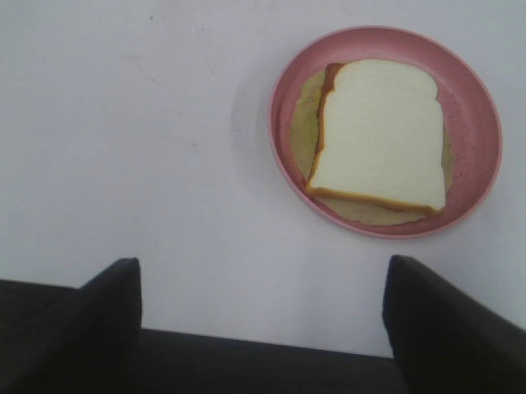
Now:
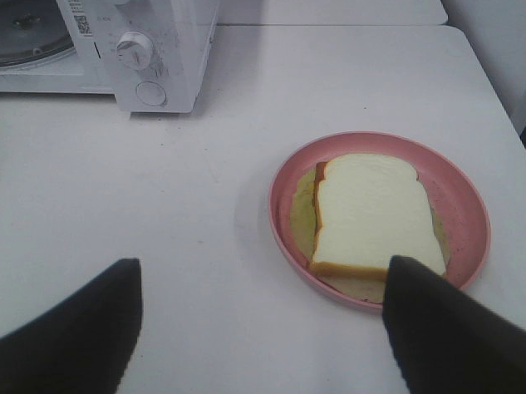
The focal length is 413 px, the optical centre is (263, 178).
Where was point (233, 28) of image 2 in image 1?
out of view
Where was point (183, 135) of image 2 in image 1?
[175, 9]
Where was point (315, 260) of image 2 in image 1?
[312, 185]
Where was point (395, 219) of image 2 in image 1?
[404, 145]
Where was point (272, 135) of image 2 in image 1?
[280, 18]
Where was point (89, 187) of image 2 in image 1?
[70, 68]
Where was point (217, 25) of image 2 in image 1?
out of view
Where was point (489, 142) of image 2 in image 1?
[524, 47]
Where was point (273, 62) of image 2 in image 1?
out of view
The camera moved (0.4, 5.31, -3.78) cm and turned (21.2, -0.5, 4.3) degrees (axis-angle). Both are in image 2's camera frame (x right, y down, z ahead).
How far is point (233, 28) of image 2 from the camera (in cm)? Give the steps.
Same point in image 1: out of view, so can't triangulate
Depth by eye ≈ 68.4 cm
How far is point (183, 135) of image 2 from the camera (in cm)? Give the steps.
Same point in image 1: (175, 9)
Lens distortion: small
With the camera's turn undone = (175, 9) rotated by (-21.2, 0.5, -4.3) degrees = (179, 177)
Shift in y = 177 − 135 = 42 px
Pixels from centre = 177 − 178 = -1 px
Depth = (focal length × move down − pixels from centre × move ahead) / shift = (413 × 5.31 − (-1) × (-3.78)) / 42 = (2193.03 − 3.78) / 42 = 2189.25 / 42 = 52.1 cm
